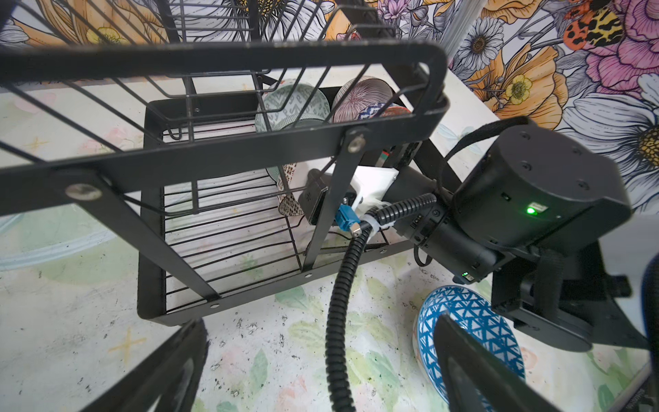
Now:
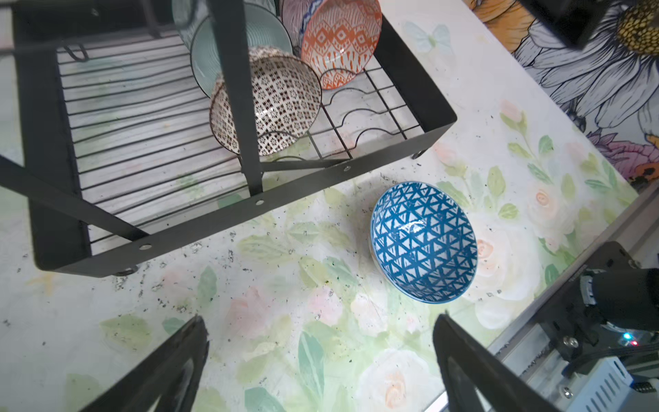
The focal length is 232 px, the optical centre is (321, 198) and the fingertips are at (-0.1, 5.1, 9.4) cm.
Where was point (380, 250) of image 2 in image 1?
[422, 351]
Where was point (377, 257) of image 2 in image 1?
[421, 358]
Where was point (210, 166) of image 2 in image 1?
[269, 249]
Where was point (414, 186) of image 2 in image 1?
[455, 290]
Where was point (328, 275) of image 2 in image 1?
[371, 371]
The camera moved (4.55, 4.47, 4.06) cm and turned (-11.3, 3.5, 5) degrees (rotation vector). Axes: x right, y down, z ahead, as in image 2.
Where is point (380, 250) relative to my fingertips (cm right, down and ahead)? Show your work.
Same point in image 1: (422, 351)
Lens distortion: small, but non-square pixels can throw off triangulation
Depth ~ 26.3 cm
Right of the camera ~ 6.7 cm
Down from the camera ~ 5.6 cm
Offset = (right, down, depth) - fingertips = (6.7, 5.6, 26.3) - (-0.1, 5.1, 9.4) = (6.8, 0.5, 16.9) cm
If I closed now, would that point be between the fingertips? no
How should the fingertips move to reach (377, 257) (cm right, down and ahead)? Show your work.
Same point in image 1: (421, 358)
Lens distortion: small, but non-square pixels can throw off triangulation
Depth ~ 21.9 cm
Right of the camera ~ 5.3 cm
Down from the camera ~ 5.2 cm
Offset = (right, down, depth) - fingertips = (5.3, 5.2, 21.9) - (-0.1, 5.1, 9.4) = (5.4, 0.1, 12.5) cm
If I closed now, would that point be between the fingertips? no
